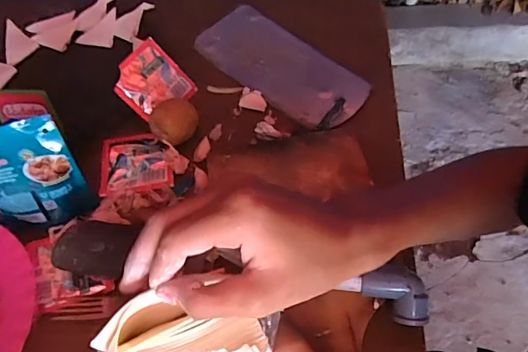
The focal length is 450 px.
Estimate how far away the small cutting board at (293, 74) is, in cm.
54.9
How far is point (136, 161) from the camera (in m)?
0.489
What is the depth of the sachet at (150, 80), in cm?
51.7
